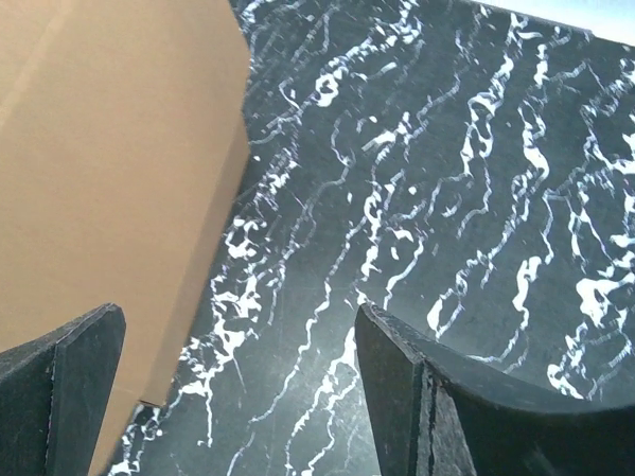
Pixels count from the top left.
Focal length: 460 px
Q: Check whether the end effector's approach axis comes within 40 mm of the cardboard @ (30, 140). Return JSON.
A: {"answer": false}
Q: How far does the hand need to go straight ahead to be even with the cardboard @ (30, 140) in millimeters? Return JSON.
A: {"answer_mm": 102}
